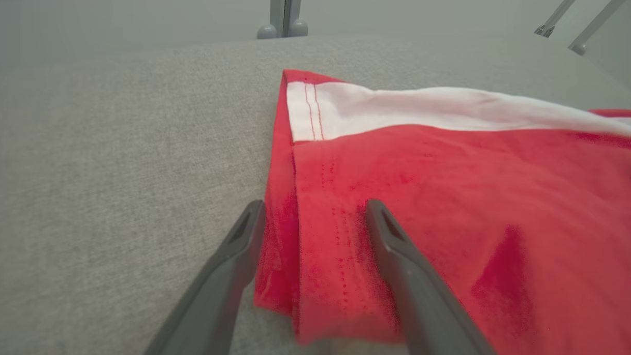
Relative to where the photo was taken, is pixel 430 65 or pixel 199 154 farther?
pixel 430 65

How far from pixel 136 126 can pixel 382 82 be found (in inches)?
7.16

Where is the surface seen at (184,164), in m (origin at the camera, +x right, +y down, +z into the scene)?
(-0.068, -0.007, 0.134)

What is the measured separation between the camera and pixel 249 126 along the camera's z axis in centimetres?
15.8

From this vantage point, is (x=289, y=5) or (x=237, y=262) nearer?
(x=237, y=262)

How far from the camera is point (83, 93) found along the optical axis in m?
0.161

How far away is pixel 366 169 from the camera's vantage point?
124mm

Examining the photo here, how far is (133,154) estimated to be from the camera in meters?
0.133

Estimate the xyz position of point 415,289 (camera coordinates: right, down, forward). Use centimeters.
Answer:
(2.7, 3.0, 6.5)

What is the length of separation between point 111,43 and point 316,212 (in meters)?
0.504

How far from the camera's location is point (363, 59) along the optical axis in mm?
244

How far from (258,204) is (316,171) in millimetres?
33

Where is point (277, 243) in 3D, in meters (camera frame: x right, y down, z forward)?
(-0.016, 0.027, 0.104)

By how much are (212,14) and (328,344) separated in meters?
0.529

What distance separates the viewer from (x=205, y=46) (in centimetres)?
22.3

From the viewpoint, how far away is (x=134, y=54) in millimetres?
200

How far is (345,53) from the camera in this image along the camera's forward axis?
248mm

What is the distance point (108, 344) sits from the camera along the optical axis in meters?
0.083

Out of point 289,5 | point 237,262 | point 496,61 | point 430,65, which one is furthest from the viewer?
point 289,5

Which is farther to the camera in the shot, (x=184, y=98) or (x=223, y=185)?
(x=184, y=98)

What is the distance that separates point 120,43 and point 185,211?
0.458 metres

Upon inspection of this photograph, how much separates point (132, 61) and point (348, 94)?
0.544ft

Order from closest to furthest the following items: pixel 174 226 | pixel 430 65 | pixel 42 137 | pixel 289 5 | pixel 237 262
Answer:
pixel 237 262
pixel 174 226
pixel 42 137
pixel 430 65
pixel 289 5
